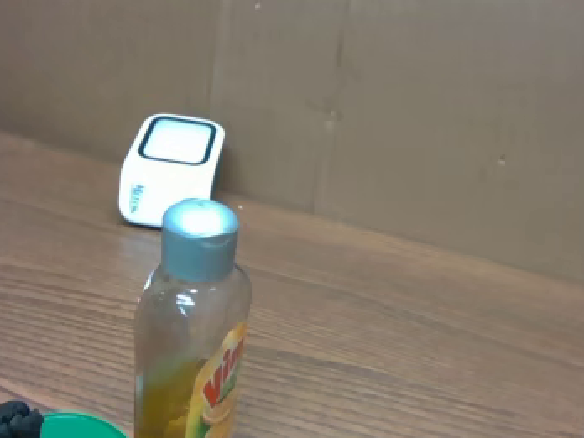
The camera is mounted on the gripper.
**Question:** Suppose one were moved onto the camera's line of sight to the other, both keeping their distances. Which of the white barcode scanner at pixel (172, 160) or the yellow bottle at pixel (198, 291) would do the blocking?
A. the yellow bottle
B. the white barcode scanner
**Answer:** A

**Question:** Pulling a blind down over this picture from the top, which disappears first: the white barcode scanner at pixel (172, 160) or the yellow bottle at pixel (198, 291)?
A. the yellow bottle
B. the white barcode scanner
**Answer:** B

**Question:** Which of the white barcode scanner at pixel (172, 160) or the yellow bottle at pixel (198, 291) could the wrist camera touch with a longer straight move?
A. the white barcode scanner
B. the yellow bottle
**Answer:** A

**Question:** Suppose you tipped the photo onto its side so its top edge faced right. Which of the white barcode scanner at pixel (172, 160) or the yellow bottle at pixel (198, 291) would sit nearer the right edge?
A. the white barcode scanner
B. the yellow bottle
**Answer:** A

